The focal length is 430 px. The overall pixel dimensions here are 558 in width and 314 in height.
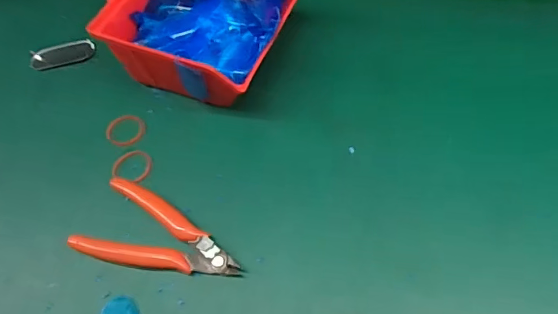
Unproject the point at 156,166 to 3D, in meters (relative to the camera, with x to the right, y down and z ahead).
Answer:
(-0.096, 0.008, 0.356)

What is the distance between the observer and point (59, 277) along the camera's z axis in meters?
0.33

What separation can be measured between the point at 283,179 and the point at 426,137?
0.12 m

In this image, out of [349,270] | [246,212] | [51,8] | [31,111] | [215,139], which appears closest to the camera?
[349,270]

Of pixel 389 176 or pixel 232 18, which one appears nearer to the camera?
pixel 389 176

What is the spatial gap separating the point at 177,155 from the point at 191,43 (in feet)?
0.32

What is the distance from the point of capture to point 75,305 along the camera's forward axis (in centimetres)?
31.5

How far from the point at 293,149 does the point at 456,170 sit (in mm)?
124

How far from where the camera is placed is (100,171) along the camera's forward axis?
1.277 ft

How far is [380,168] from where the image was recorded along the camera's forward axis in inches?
12.57

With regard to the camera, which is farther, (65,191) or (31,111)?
(31,111)

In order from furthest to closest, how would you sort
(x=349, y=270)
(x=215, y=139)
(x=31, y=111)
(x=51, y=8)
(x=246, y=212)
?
(x=51, y=8) > (x=31, y=111) > (x=215, y=139) > (x=246, y=212) > (x=349, y=270)

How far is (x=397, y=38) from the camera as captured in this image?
373 mm

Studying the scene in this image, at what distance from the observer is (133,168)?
35.4 centimetres

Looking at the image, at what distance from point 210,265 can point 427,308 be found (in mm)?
145

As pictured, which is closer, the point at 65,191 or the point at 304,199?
the point at 304,199

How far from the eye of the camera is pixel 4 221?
346 mm

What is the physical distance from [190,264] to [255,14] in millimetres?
209

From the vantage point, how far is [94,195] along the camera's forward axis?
0.37 meters

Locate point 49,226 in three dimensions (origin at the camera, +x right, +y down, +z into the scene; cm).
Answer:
(-17.4, 5.2, 34.9)

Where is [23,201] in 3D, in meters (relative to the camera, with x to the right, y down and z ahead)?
(-0.198, 0.034, 0.358)

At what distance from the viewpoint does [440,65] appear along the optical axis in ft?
1.15
